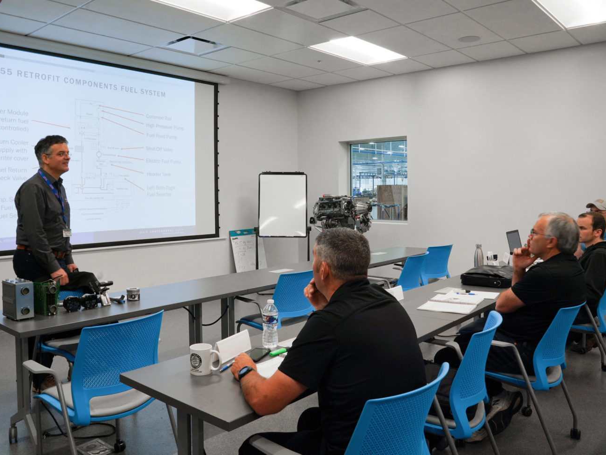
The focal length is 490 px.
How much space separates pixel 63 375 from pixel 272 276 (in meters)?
1.78

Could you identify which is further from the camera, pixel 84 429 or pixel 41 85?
pixel 41 85

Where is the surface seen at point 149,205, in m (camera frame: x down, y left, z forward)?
(-0.28, 1.94, 6.12)

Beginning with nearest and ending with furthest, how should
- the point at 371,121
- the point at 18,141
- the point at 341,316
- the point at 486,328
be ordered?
1. the point at 341,316
2. the point at 486,328
3. the point at 18,141
4. the point at 371,121

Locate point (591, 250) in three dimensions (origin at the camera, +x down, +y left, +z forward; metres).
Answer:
(0.17, -2.14, 3.67)

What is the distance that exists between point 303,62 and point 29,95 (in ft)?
10.5

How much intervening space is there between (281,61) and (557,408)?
4.84 meters

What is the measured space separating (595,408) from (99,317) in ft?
10.1

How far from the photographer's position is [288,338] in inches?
88.3

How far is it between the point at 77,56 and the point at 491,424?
17.5 feet

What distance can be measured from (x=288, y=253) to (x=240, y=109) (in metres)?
2.43

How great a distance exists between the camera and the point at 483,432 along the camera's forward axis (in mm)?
2778

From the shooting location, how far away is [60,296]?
3.16 meters

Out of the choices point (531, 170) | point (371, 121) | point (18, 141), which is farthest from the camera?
point (371, 121)

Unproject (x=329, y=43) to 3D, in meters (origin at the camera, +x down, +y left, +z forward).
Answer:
(-2.15, -0.31, 5.72)

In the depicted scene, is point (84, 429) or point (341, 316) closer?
point (341, 316)

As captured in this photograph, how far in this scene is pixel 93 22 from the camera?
4.62 m

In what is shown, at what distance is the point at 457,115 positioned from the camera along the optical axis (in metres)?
6.54

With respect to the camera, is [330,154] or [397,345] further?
[330,154]

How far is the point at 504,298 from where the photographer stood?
2.73 meters

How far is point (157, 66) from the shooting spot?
240 inches

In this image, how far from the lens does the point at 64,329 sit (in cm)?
245

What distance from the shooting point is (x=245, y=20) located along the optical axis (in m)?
4.69
